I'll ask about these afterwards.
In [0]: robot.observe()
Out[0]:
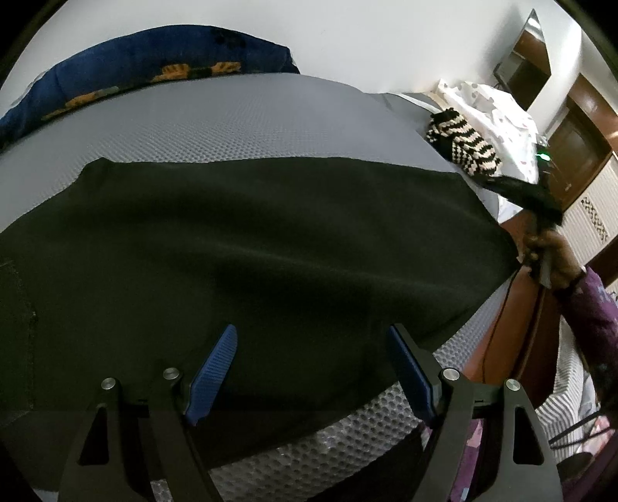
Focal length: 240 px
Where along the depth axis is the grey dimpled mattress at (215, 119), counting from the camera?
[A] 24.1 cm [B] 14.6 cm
A
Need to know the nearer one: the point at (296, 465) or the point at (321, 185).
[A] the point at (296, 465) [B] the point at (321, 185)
A
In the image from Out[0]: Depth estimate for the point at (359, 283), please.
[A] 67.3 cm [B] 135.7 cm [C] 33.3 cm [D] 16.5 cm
D
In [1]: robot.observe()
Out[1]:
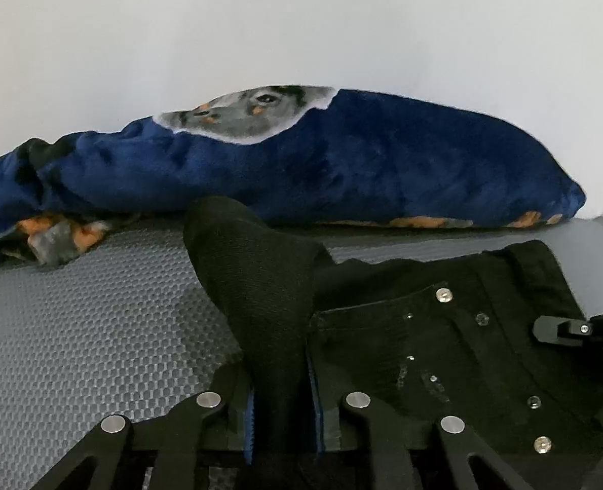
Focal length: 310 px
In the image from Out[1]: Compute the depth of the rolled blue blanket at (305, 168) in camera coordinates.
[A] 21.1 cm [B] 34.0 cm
A
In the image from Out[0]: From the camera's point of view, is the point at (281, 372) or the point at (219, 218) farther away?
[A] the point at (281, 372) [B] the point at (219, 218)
B
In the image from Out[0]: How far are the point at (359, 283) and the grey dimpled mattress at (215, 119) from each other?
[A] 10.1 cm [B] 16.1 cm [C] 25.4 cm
C
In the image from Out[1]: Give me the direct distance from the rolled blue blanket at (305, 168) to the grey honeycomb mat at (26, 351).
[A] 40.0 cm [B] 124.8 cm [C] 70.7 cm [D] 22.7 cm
D
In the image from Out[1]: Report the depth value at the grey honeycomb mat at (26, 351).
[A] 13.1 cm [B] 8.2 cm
A
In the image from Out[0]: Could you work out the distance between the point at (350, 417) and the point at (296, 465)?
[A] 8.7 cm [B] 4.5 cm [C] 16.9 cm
B
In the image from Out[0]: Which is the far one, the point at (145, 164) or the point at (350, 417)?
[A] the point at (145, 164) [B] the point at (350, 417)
A
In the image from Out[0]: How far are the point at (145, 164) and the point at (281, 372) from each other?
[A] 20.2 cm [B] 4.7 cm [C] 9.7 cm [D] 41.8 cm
A
